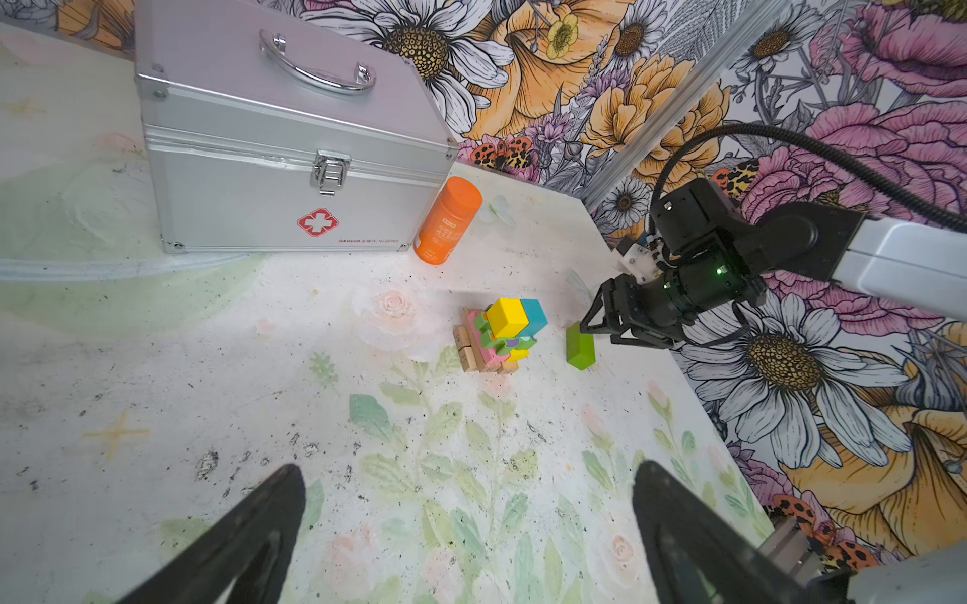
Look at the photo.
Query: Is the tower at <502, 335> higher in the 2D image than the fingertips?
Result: yes
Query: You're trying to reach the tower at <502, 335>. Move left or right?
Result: right
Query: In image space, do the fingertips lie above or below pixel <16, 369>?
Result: below
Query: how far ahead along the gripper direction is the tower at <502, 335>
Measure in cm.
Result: 25.1 centimeters
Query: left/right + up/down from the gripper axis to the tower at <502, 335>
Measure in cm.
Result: 3.8 centimeters to the right and 12.0 centimeters down
